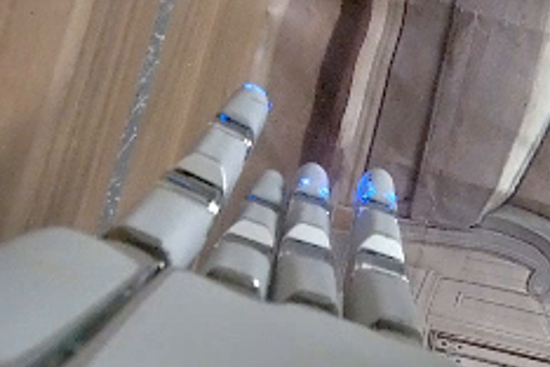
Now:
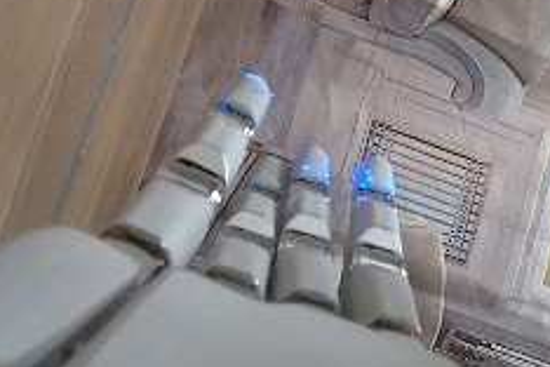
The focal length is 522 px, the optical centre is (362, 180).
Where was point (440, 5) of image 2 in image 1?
[502, 189]
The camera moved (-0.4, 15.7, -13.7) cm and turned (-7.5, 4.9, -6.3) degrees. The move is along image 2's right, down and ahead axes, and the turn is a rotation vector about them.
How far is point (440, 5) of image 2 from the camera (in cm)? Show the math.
Same point in image 1: (502, 189)
Lens distortion: small, but non-square pixels can throw off triangulation
Estimated depth ~ 65.8 cm
